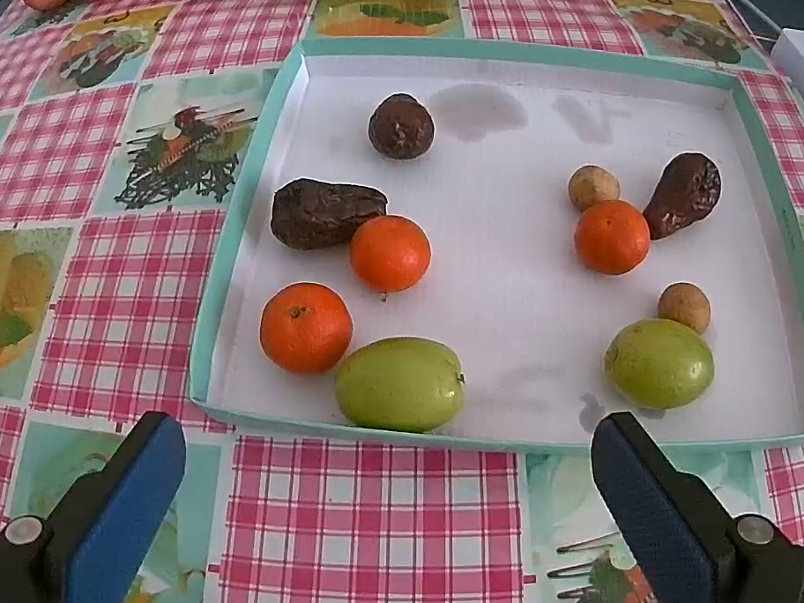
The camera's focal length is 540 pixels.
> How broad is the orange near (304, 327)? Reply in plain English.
The width across the orange near (304, 327) works out to 3.9 cm.
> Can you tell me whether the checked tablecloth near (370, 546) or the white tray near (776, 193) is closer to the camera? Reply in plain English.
Between the checked tablecloth near (370, 546) and the white tray near (776, 193), the one more in the foreground is the checked tablecloth.
